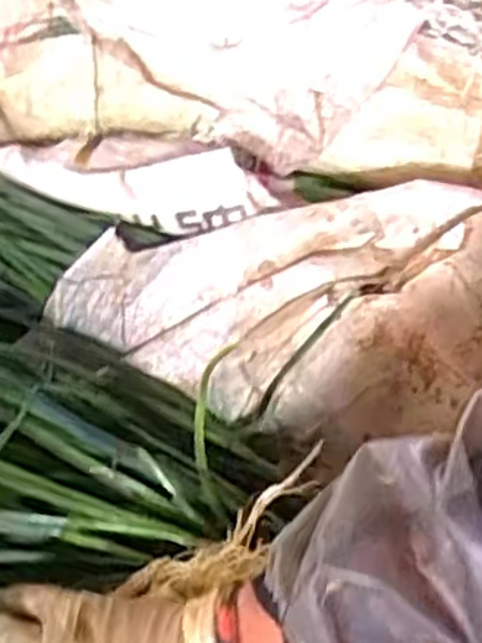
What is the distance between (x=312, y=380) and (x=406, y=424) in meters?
0.071

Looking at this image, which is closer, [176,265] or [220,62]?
[176,265]

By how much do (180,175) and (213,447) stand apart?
0.193 metres

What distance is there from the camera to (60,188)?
25.01 inches

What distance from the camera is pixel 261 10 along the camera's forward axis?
0.638m

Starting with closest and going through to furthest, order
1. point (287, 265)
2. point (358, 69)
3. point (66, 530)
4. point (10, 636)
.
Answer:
point (10, 636)
point (66, 530)
point (287, 265)
point (358, 69)

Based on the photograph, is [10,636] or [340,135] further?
[340,135]

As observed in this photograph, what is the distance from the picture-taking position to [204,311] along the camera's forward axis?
1.897ft

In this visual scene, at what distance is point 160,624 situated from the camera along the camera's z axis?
1.377ft

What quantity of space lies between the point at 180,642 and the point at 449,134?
428 mm

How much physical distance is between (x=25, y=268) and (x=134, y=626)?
28.3 centimetres

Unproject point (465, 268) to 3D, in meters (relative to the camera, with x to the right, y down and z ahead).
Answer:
(0.152, -0.036, 0.555)

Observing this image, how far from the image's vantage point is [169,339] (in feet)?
1.883

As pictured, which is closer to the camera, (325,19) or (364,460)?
(364,460)

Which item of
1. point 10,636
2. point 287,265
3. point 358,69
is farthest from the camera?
point 358,69

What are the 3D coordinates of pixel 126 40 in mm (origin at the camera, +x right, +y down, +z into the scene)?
(-92, -228, 667)

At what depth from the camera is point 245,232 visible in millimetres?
577

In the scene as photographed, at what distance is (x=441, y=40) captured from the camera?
0.645m

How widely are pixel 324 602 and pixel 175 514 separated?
157 mm

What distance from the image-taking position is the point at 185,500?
500 millimetres

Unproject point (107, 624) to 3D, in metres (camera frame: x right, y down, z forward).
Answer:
(-0.065, 0.149, 0.416)

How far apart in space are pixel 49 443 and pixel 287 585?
18.7 cm

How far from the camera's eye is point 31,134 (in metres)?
0.724
